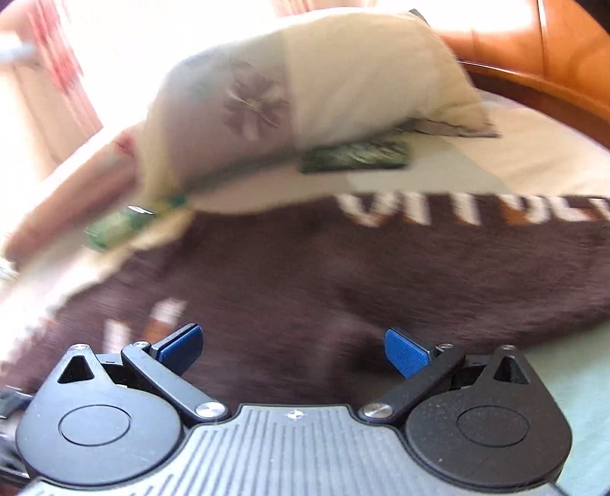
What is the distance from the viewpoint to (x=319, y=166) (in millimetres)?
389

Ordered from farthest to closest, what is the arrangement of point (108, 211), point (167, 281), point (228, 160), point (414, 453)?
point (108, 211) → point (228, 160) → point (167, 281) → point (414, 453)

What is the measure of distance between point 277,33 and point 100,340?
0.547 m

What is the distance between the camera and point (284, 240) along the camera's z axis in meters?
0.264

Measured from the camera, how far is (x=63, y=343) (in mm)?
278

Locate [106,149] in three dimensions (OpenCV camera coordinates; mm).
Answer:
(-525, -312, 619)

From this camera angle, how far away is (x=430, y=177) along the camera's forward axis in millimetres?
301

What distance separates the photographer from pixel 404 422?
0.056 meters

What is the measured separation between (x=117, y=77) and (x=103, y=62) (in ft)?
0.768

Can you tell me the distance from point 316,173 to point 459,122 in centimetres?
25.0

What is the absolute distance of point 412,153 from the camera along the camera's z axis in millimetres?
352

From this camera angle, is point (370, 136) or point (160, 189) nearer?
point (370, 136)

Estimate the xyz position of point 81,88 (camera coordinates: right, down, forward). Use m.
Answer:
(-1.851, -1.496, 1.572)

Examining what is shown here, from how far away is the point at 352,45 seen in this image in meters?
0.349

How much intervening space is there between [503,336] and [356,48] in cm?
44.0

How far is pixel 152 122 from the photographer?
1.513 ft

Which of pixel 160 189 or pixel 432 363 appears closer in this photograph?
pixel 432 363

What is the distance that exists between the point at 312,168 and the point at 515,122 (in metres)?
0.384

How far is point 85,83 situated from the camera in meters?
1.547

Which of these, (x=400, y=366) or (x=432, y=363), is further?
(x=400, y=366)

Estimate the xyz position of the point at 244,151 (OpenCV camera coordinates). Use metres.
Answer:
(-0.084, -0.183, 0.443)

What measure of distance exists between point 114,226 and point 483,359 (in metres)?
0.577

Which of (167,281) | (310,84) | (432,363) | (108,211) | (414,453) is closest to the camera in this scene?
(414,453)
